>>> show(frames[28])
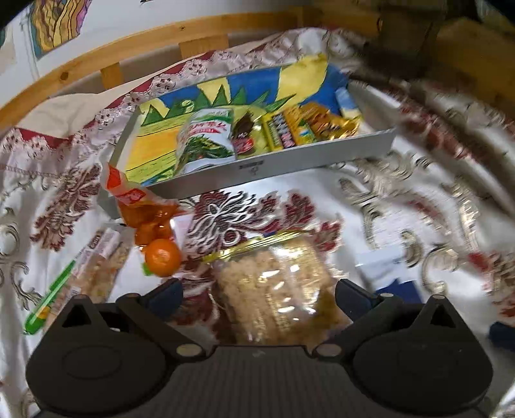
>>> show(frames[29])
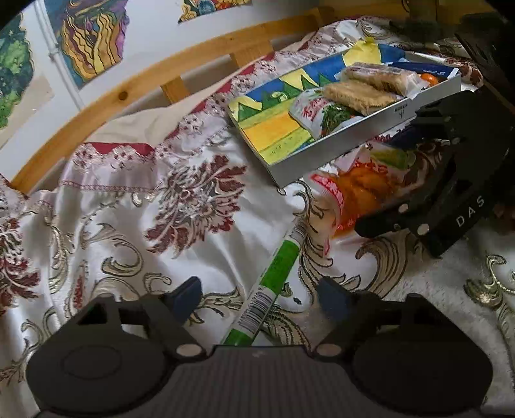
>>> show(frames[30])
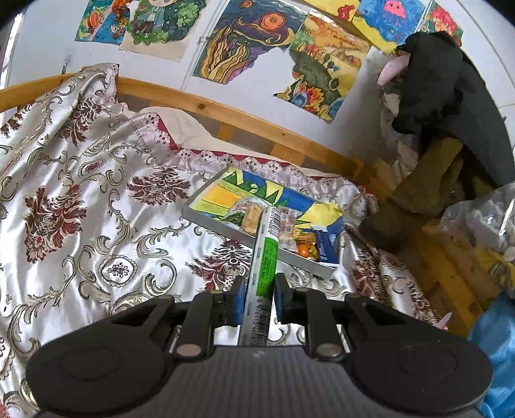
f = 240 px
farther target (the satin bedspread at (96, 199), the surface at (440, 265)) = The surface at (440, 265)
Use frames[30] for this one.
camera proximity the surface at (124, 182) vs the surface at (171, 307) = The surface at (171, 307)
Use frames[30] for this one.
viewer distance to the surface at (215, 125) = 73.0 centimetres
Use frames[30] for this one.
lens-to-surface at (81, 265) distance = 28.2 centimetres
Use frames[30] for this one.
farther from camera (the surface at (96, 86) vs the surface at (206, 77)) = The surface at (206, 77)
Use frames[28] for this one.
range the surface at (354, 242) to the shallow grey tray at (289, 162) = 10.2 centimetres
